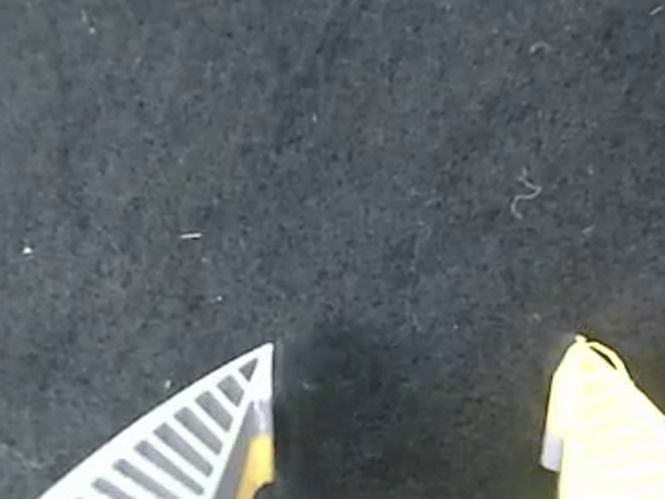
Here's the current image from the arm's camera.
checking depth order, the spot at pixel (656, 352) or the spot at pixel (581, 426) nearer the camera?
The spot at pixel (581, 426), by the look of it.

What's the 3D distance the spot at pixel (581, 426) to the spot at pixel (656, 352)?
That's roughly 3.1 cm.

Please compute the straight-line distance between the spot at pixel (533, 118) and the spot at pixel (212, 203).
Around 5.4 cm, point to point.

